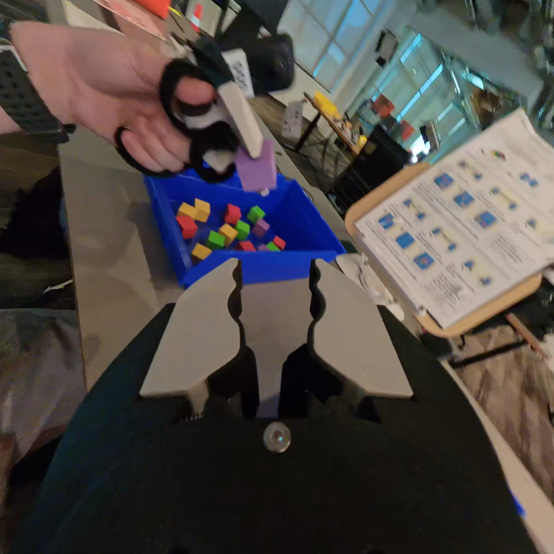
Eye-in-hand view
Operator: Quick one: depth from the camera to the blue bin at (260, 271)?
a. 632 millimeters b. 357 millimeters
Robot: b
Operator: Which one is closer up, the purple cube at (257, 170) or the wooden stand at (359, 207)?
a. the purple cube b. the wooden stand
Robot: a
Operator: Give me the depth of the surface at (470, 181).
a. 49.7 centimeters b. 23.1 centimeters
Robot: a
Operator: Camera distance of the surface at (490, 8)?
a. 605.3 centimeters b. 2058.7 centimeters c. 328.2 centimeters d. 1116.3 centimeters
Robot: c
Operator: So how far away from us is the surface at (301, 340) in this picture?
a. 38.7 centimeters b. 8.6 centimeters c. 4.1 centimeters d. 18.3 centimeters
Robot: a
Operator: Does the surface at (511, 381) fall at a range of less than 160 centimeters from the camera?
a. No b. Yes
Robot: a
